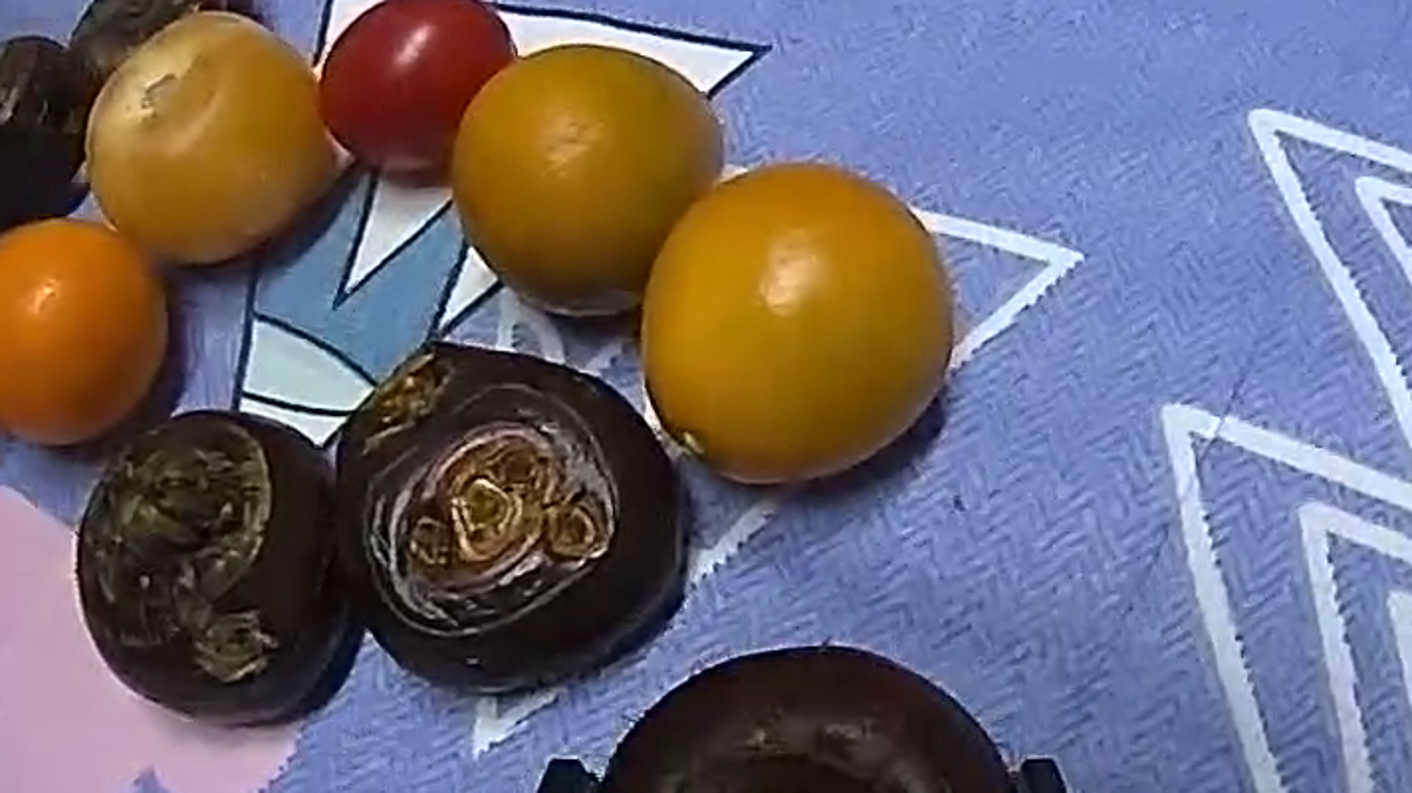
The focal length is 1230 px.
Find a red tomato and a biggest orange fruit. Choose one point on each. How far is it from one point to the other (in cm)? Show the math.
Red tomato: pixel (407, 70), depth ≈ 16.6 cm
Biggest orange fruit: pixel (804, 294), depth ≈ 13.1 cm
Difference in the image plane ≈ 7.1 cm
Depth difference = 16.6 − 13.1 = 3.5 cm
Straight-line distance = √(difference in the image plane² + depth difference²) = √(7.1² + 3.5²) = 7.9 cm
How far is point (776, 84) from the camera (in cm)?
18.0
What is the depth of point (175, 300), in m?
0.185
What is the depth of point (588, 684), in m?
0.150
